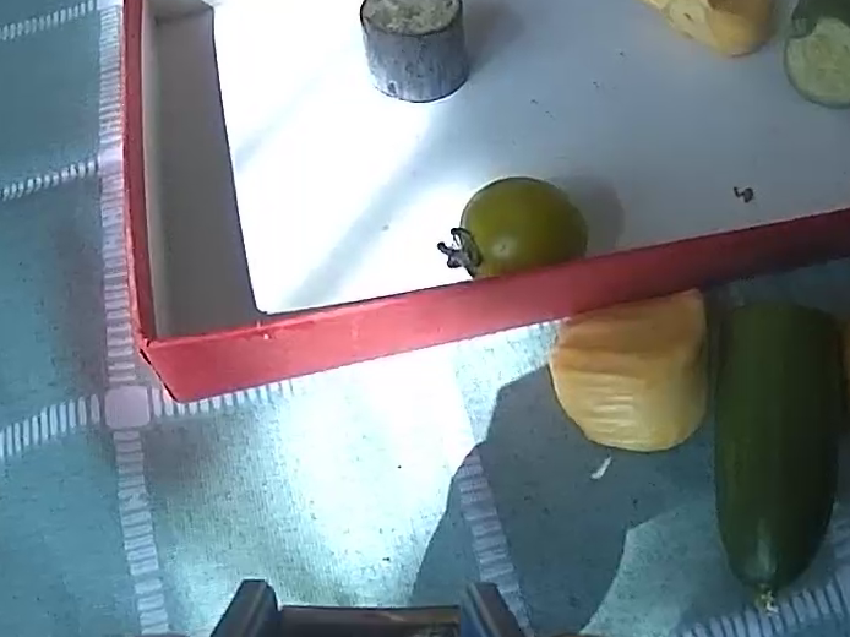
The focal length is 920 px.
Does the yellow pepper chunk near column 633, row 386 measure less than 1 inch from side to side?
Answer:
No.
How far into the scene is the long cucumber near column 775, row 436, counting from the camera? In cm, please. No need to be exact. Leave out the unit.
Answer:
21
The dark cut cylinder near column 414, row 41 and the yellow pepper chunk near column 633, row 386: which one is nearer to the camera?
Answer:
yellow pepper chunk
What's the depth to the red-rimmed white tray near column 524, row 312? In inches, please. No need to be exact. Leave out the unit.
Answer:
10
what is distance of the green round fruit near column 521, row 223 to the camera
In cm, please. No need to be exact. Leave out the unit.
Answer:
24
